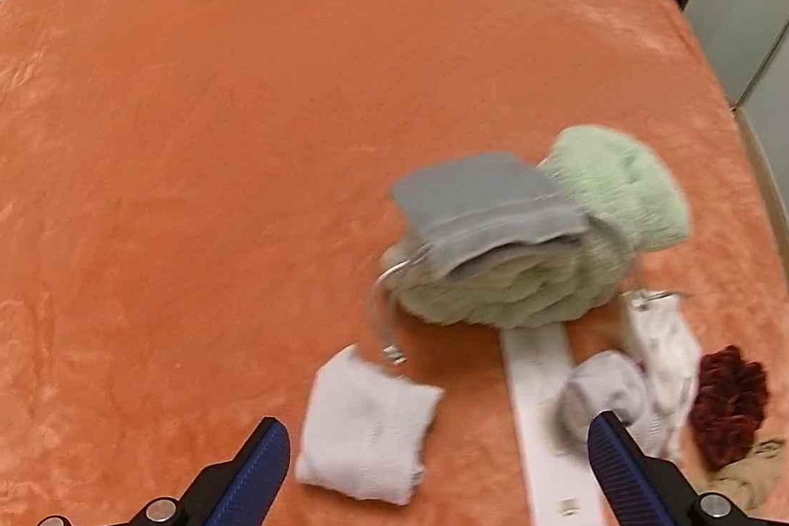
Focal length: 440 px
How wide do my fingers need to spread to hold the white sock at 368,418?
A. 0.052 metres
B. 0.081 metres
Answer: A. 0.052 metres
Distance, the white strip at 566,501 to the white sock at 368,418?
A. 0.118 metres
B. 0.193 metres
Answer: A. 0.118 metres
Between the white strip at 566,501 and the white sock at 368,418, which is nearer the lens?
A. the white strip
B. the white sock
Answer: B. the white sock
